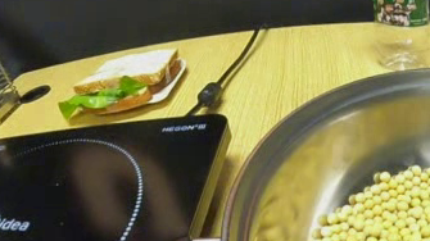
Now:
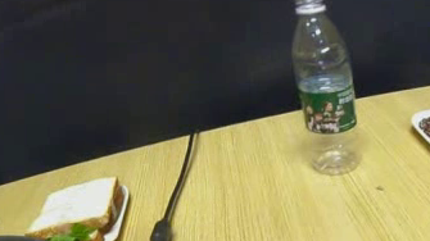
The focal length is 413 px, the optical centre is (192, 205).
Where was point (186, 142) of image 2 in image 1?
[251, 35]
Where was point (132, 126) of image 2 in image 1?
[199, 18]
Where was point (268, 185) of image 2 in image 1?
[330, 73]
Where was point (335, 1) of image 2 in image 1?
out of view
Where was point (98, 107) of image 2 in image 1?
[171, 0]
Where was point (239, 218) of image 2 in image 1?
[290, 95]
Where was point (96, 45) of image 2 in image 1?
out of view
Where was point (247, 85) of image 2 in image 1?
out of view
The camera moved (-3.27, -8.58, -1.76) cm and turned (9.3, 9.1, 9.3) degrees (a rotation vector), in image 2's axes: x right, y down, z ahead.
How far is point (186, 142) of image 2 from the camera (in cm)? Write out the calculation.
Match in image 1: (251, 35)
Lens distortion: too large to triangulate
Depth by eye ≈ 63.6 cm
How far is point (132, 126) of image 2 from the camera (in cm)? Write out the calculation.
Match in image 1: (199, 18)
Lens distortion: too large to triangulate
Depth by eye ≈ 72.8 cm
